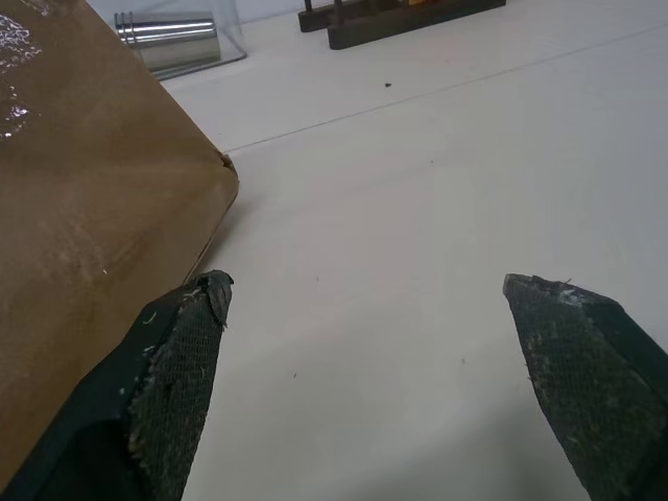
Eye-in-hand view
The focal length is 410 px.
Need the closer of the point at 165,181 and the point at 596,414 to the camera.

The point at 596,414

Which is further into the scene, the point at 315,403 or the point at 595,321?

The point at 315,403

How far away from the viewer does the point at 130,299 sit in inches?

Roughly 5.7 inches

